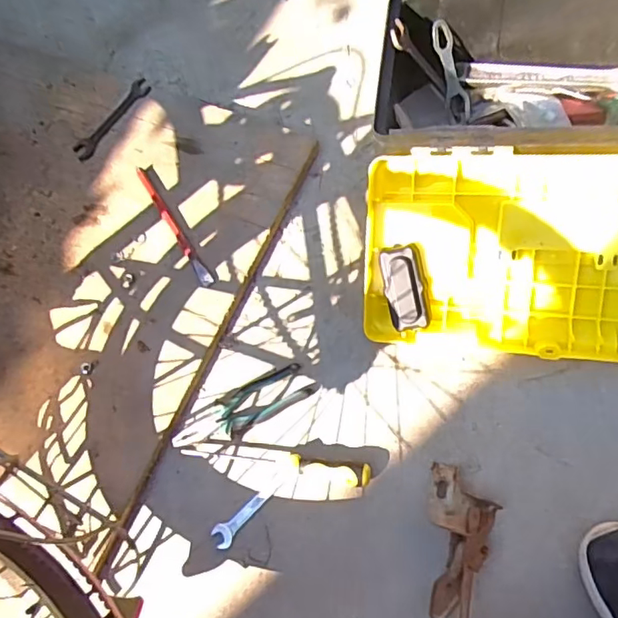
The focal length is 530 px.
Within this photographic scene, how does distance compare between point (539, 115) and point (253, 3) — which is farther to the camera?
point (253, 3)

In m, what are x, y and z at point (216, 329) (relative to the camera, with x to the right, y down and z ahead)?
(-0.131, 0.029, 0.751)

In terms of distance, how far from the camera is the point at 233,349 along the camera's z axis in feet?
2.465

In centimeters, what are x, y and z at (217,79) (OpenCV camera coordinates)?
(-15.5, -39.1, 90.4)

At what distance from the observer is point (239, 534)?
67.4cm

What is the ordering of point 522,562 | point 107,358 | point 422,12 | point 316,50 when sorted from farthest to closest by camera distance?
point 316,50 → point 107,358 → point 422,12 → point 522,562

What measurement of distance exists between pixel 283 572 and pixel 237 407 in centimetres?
21.1

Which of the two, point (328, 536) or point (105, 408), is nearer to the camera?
point (328, 536)

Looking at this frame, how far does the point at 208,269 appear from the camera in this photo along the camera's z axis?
30.11 inches

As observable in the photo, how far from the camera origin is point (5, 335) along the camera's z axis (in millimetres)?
819

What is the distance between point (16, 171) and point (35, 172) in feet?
0.148

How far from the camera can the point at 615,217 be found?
60.1 cm

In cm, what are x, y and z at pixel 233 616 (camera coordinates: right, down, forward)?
(-9.1, 37.5, 64.5)

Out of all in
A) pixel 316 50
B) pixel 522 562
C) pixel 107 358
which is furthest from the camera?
pixel 316 50

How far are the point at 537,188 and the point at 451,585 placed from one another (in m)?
0.463

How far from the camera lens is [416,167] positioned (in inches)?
25.46

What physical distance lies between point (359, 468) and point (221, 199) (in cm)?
43.9

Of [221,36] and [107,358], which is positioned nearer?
[107,358]

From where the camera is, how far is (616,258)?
1.993ft

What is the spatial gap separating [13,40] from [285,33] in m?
0.594

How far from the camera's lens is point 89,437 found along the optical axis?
72.7 cm

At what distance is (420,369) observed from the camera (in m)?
0.687

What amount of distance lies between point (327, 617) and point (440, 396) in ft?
0.964
